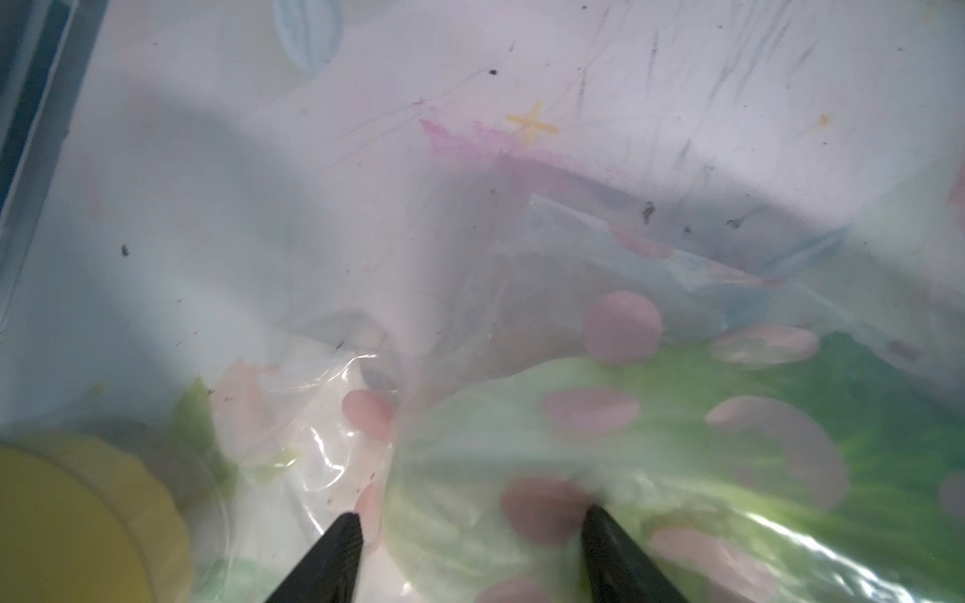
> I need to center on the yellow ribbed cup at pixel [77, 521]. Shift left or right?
Pretty sure it's left.
